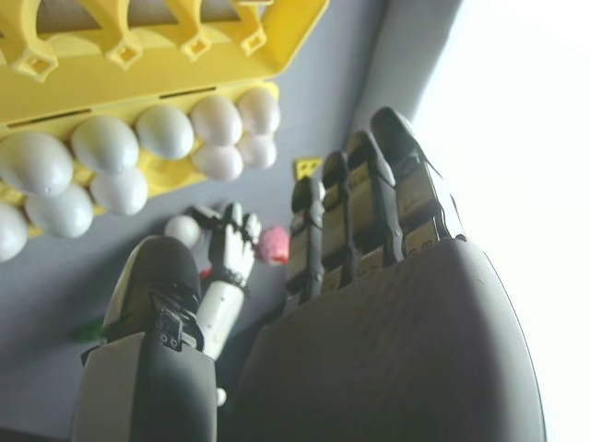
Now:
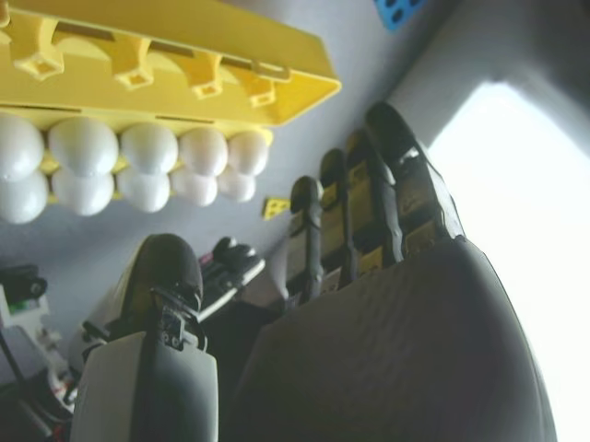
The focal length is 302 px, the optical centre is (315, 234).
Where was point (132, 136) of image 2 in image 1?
[145, 124]
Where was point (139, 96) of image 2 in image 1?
[136, 76]
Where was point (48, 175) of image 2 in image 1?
[85, 186]
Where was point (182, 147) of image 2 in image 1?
[195, 124]
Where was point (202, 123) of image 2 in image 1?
[205, 92]
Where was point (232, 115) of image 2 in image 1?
[231, 74]
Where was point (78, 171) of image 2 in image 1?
[108, 170]
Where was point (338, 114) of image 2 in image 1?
[339, 46]
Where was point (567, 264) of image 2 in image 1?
out of view
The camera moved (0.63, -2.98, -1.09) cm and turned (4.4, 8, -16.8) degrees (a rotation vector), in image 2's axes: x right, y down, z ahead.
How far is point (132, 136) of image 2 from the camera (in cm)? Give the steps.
In image 1: (145, 124)
Lens distortion: small
Corrected for the turn = (145, 124) rotated by (-4.4, -8, 16.8) degrees = (131, 89)
Parallax in y = 89 - 136 = -47 px
Pixels from centre = 89 - 234 = -145 px
Depth = (focal length * move down - pixels from centre * move ahead) / parallax = (302 * (-2.98) - (-145) * (-1.09)) / (-47) = (-899.96 - 158.05) / (-47) = -1058.01 / (-47) = 22.5 cm
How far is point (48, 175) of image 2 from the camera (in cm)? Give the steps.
In image 1: (85, 186)
Lens distortion: small
Corrected for the turn = (85, 186) rotated by (-4.4, -8, 16.8) degrees = (40, 127)
Parallax in y = 127 - 175 = -48 px
Pixels from centre = 127 - 234 = -107 px
Depth = (focal length * move down - pixels from centre * move ahead) / parallax = (302 * (-2.98) - (-107) * (-1.09)) / (-48) = (-899.96 - 116.63) / (-48) = -1016.59 / (-48) = 21.2 cm
